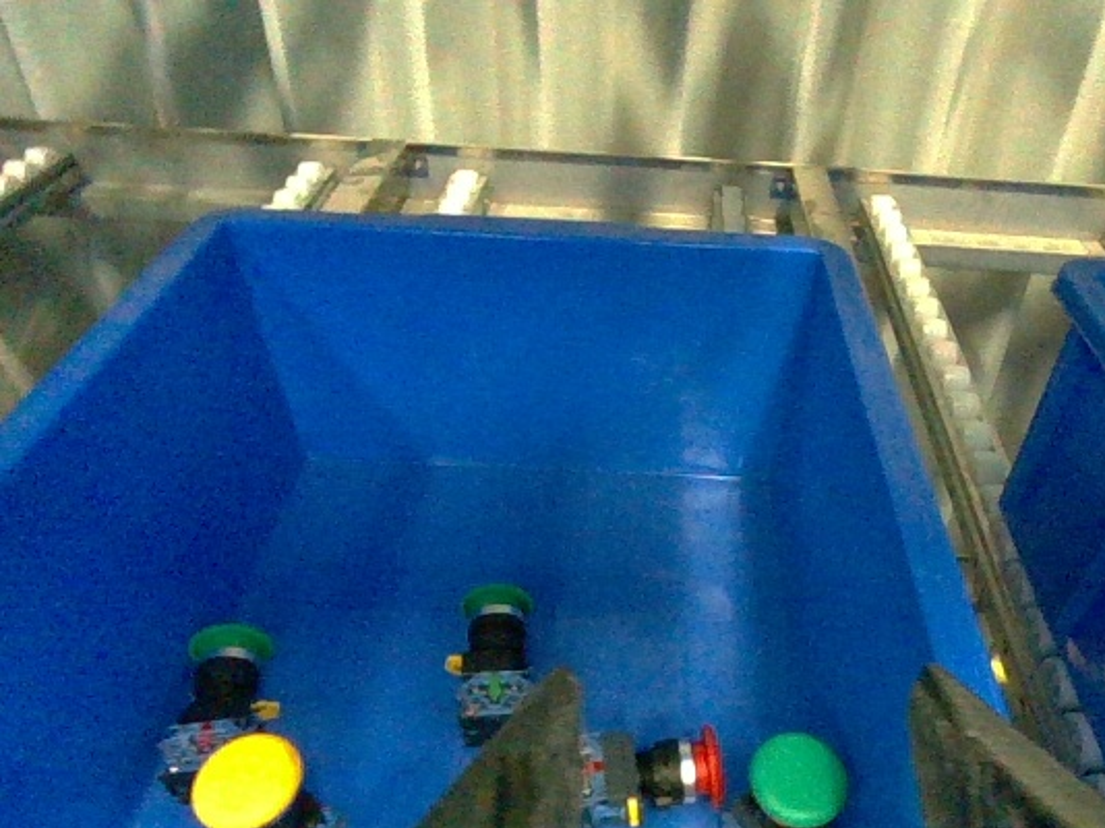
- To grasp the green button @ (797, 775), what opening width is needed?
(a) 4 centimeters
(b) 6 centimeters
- a
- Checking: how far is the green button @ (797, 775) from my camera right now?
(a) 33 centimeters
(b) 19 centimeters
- a
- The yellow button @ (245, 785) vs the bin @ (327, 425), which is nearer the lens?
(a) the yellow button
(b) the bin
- a
